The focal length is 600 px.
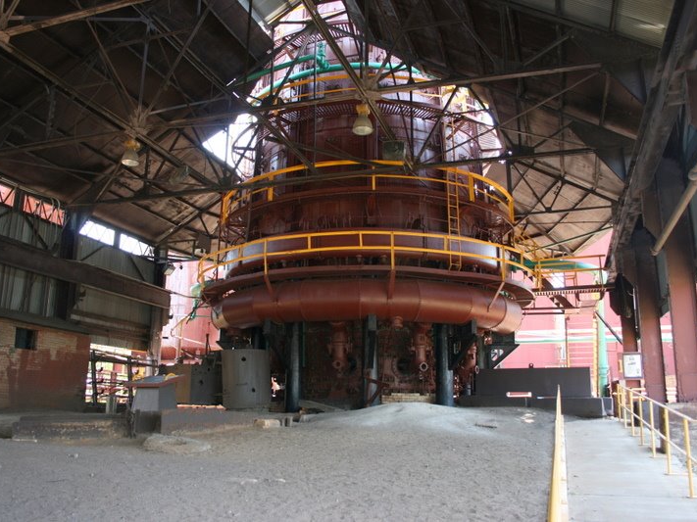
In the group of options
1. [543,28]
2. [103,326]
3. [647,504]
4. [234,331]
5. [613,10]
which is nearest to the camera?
[647,504]

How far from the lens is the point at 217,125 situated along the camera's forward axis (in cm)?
2020

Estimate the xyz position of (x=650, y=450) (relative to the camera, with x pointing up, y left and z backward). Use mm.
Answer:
(-3184, -5075, -10243)

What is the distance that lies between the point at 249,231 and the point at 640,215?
10.0 m

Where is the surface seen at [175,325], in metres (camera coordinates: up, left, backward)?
(-3.78, 10.07, -34.77)

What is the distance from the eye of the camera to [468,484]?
22.6ft

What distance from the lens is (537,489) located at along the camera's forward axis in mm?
6633

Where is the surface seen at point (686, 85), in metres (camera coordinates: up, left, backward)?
(2.04, -3.92, -7.07)

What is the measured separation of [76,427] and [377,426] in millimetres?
5404

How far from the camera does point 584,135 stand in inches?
506

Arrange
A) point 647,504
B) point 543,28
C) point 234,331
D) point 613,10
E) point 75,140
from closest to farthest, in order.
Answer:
point 647,504 → point 613,10 → point 543,28 → point 75,140 → point 234,331

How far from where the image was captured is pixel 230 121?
754 inches

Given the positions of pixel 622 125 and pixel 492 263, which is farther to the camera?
pixel 492 263

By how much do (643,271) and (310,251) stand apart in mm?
8029

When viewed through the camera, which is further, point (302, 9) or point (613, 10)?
point (302, 9)

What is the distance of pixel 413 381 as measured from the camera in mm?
15731

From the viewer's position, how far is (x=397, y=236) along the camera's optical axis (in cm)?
1491

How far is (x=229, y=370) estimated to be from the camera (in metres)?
14.5

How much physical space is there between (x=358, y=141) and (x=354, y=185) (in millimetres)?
1304

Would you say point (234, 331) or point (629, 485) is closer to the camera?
point (629, 485)

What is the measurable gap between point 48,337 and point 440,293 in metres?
12.1

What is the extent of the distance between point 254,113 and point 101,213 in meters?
11.1

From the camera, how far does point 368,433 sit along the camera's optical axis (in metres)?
10.8
